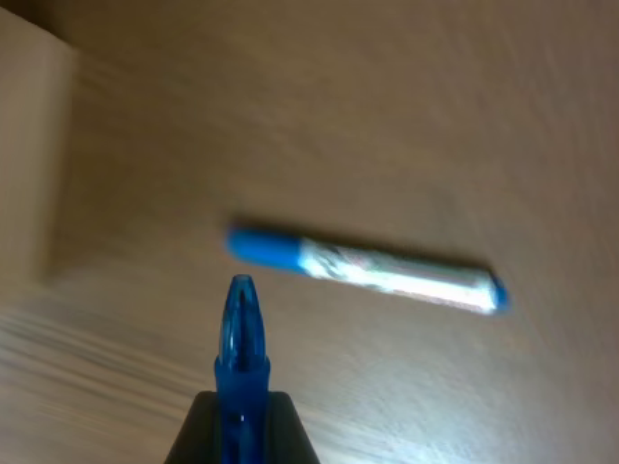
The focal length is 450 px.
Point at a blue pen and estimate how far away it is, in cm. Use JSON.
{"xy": [247, 403], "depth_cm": 8.4}
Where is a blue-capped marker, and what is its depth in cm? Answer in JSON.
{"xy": [465, 288], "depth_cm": 22.1}
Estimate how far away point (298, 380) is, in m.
0.254
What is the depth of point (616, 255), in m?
0.225
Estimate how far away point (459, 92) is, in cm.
21.7
